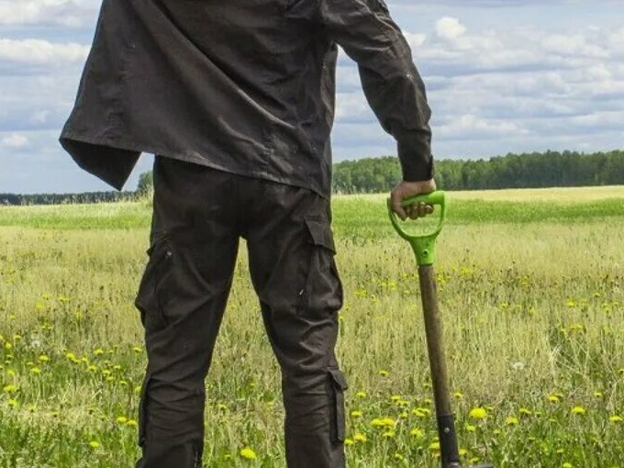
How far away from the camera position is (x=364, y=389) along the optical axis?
9767 mm

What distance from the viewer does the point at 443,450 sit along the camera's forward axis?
5.96 m

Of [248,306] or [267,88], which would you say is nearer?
[267,88]

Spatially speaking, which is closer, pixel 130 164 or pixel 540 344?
pixel 130 164

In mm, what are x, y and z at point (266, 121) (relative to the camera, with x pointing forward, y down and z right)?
(5642, -419, -168)

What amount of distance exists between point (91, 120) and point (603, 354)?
17.5 feet

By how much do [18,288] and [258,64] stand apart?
1138cm

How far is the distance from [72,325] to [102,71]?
7787 millimetres

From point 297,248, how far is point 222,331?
21.1 ft

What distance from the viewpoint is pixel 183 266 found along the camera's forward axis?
570cm

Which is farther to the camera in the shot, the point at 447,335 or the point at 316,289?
the point at 447,335

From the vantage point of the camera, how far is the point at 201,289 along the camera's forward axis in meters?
5.73

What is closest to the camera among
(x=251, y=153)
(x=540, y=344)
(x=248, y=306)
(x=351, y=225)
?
(x=251, y=153)

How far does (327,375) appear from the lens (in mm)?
5749

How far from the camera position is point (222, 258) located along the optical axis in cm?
576

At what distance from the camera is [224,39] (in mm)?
5678

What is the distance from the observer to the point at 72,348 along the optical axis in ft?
39.6

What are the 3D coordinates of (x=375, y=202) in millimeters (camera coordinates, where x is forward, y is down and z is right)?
(53258, -1116, 2248)

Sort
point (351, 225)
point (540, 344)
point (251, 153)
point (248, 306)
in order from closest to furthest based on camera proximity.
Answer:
point (251, 153), point (540, 344), point (248, 306), point (351, 225)

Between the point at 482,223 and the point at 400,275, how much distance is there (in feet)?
54.3

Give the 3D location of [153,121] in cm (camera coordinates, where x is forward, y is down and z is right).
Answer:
(566, -42, -58)

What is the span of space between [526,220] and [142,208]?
51.1 ft

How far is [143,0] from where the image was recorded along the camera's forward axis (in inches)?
227
